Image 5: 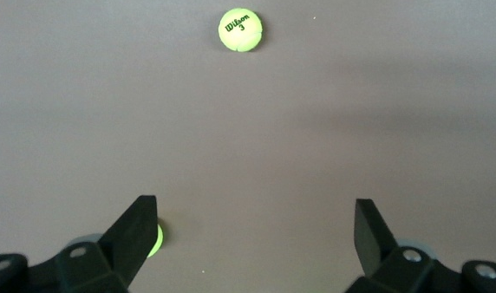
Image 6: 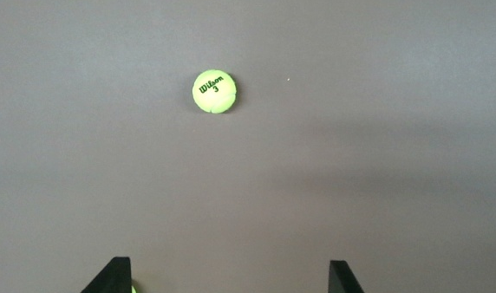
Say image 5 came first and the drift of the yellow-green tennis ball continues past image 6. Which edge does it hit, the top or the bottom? the bottom
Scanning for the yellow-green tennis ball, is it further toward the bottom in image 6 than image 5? yes
